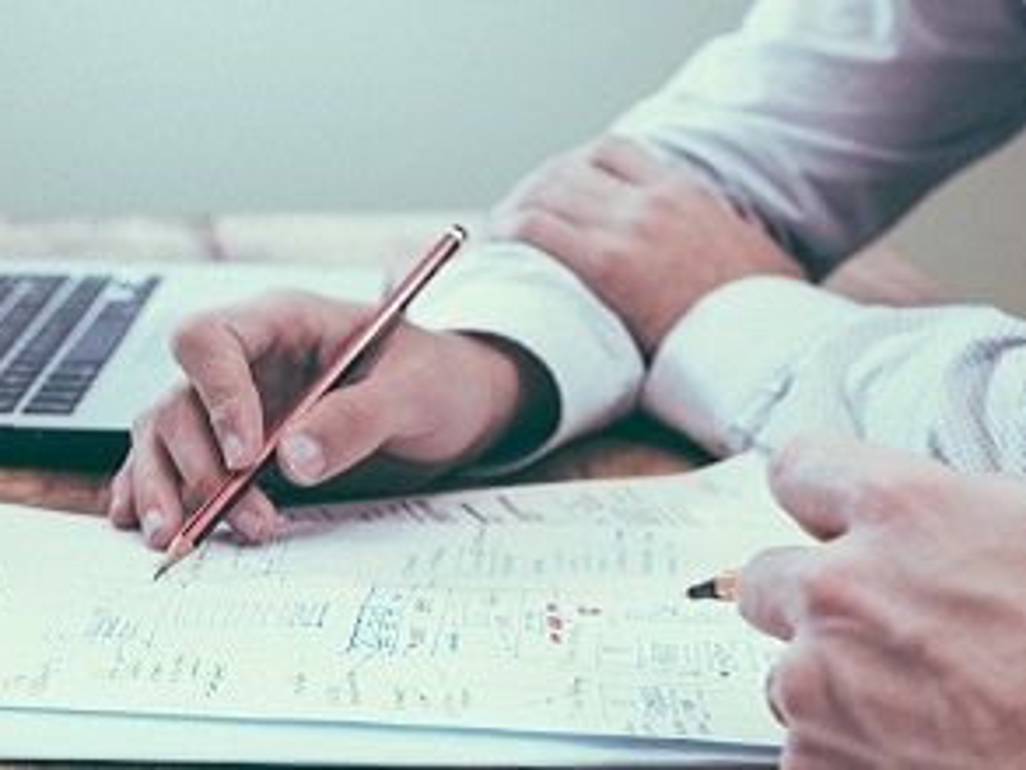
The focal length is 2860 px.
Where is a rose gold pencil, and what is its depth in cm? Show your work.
Pixel: (309, 400)
Edge pixels: (152, 579), (460, 229)
Apparent size = √((460 − 152)² + (579 − 229)²) = 466 px
Actual size ≈ 16.6 cm
Depth = focal length × actual size ÷ apparent size = 2860 × 16.6 ÷ 466 = 101.9 cm
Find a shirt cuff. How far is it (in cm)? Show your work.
Pixel: (541, 330)
Edge pixels: (456, 257), (621, 414)
Apparent size = √((621 − 456)² + (414 − 257)²) = 228 px
Actual size ≈ 9.0 cm
Depth = focal length × actual size ÷ apparent size = 2860 × 9.0 ÷ 228 = 112.9 cm
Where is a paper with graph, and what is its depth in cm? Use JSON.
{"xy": [341, 614], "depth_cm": 90.9}
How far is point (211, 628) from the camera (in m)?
0.90
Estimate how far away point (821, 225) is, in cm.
132.7
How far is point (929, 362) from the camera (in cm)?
104.9
